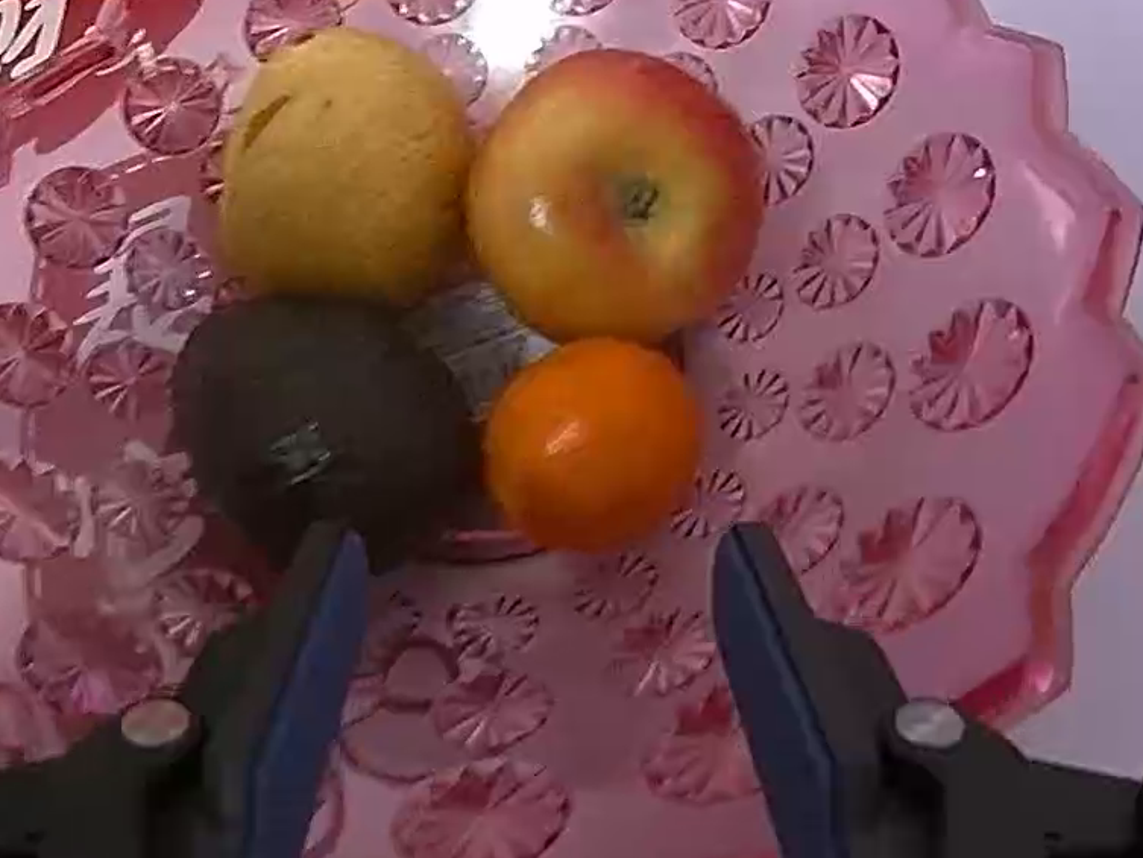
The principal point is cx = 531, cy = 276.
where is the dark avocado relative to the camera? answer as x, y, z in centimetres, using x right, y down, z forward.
[-4.3, 2.0, 17.0]
